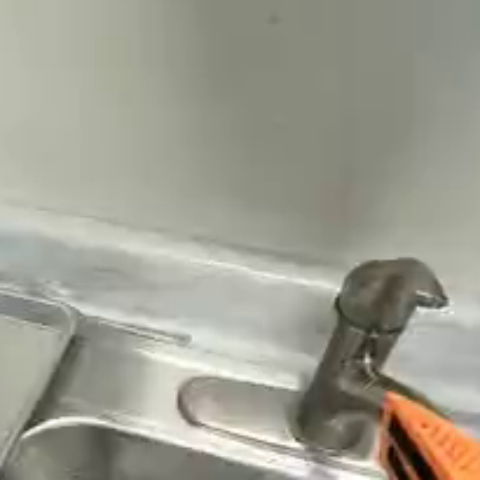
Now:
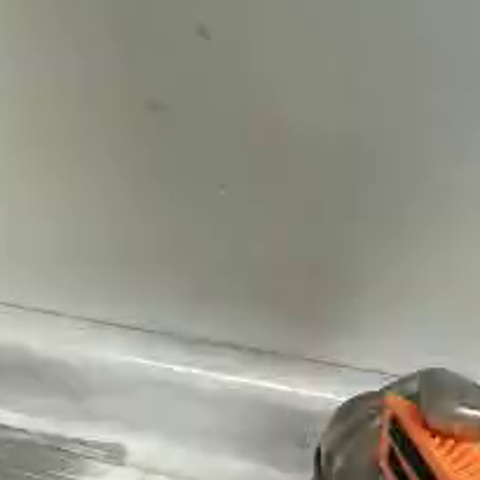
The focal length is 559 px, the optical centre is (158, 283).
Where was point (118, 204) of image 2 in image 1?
[203, 140]
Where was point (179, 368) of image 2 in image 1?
[236, 268]
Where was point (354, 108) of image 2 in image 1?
[369, 73]
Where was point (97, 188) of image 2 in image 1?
[190, 128]
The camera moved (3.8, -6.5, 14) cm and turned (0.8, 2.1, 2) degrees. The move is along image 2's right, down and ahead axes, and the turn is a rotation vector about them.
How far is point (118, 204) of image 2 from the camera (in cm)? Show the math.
In image 1: (203, 140)
Lens distortion: small
Without the rotation = (203, 140) rotated by (-0.8, -2.1, -2) degrees = (177, 147)
Parallax in x = 177 - 118 = 59 px
Pixels from centre = 177 - 158 = 19 px
Depth = (focal length * move right - pixels from centre * move ahead) / parallax = (559 * 3.8 - 19 * 14) / 59 = (2124.2 - 266) / 59 = 1858.2 / 59 = 31.5 cm
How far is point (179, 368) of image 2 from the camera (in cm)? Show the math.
In image 1: (236, 268)
Lens distortion: small
Without the rotation = (236, 268) rotated by (-0.8, -2.1, -2) degrees = (215, 274)
Parallax in y = 274 - 368 = -94 px
Pixels from centre = 274 - 283 = -9 px
Depth = (focal length * move down - pixels from centre * move ahead) / parallax = (559 * (-6.5) - (-9) * 14) / (-94) = (-3633.5 - (-126)) / (-94) = -3507.5 / (-94) = 37.3 cm
